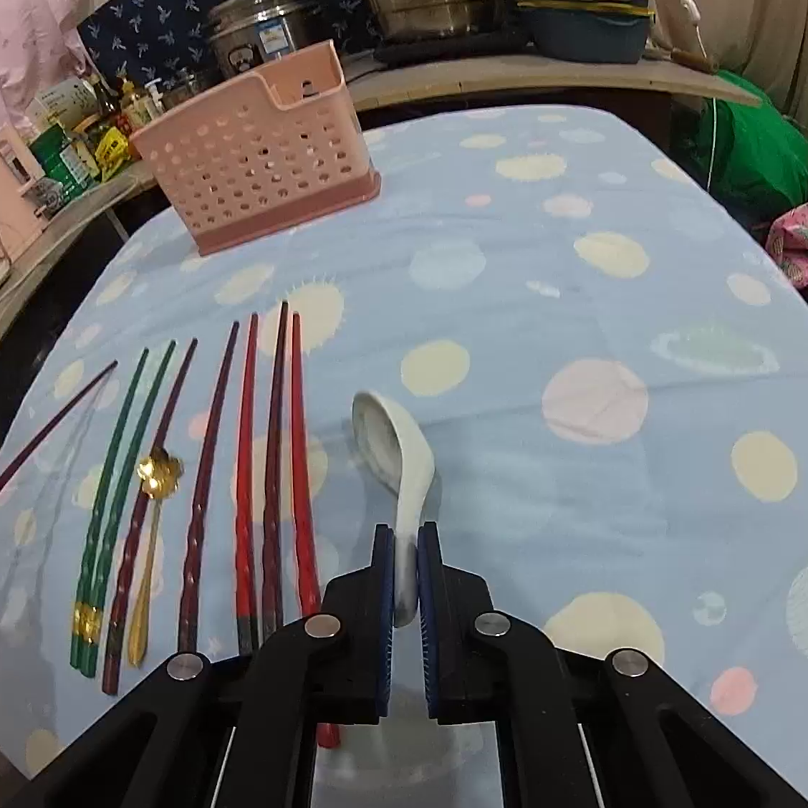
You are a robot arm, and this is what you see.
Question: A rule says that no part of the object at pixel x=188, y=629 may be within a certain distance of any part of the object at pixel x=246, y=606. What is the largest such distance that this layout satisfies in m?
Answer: 0.02 metres.

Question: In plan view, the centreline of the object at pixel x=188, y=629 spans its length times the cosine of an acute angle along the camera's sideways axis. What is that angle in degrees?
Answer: 86 degrees.

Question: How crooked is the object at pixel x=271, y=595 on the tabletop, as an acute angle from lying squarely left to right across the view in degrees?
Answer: 84 degrees.

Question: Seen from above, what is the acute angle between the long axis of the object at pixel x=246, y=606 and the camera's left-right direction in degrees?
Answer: 89 degrees.

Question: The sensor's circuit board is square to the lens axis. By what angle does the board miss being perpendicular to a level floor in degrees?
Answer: 50 degrees.

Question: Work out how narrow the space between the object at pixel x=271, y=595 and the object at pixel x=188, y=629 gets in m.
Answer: 0.03 metres.

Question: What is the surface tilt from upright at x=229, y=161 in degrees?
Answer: 1 degree.

